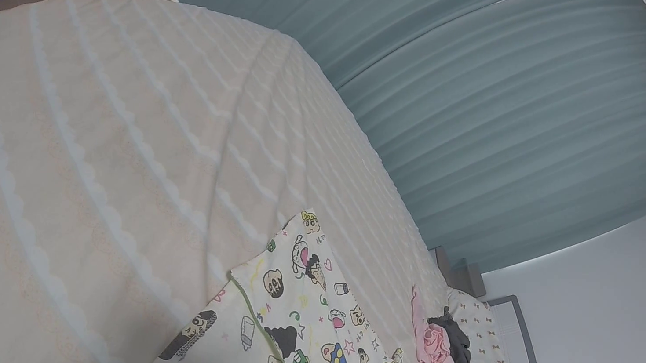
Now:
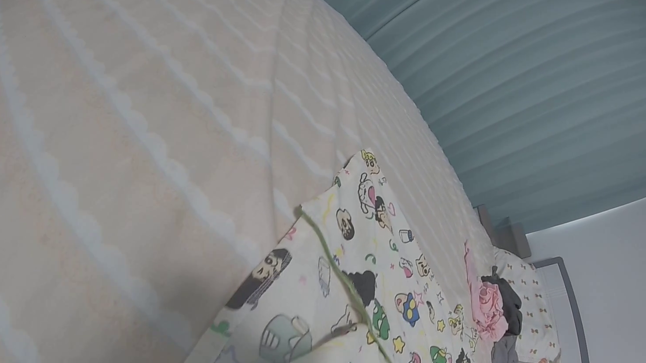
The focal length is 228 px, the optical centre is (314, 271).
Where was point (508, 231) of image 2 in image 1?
[464, 271]
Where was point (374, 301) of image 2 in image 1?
[297, 352]
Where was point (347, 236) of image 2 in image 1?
[275, 294]
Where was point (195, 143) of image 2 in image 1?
[145, 216]
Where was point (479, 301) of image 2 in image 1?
[424, 343]
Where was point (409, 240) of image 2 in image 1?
[344, 293]
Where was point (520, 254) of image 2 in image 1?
[475, 293]
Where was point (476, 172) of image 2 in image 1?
[434, 217]
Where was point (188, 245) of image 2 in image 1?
[133, 307]
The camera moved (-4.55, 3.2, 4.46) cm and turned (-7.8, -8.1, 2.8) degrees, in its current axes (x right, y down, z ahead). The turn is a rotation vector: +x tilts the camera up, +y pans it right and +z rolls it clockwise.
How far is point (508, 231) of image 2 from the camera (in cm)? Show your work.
Same point in image 1: (464, 271)
Lens distortion: too large to triangulate
Estimated depth ≈ 134.6 cm
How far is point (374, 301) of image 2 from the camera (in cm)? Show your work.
Same point in image 1: (297, 352)
Lens distortion: small
Corrected for the turn = (297, 352) rotated by (7.8, 8.1, -2.8) degrees = (332, 318)
Shift in x = 332 - 374 = -42 px
Pixels from centre = 332 - 314 = 18 px
Depth = (focal length · move right - pixels from centre · move ahead) / shift = (228 · (-4.55) - 18 · 4.46) / (-42) = (-1037.4 - 80.28) / (-42) = -1117.68 / (-42) = 26.6 cm
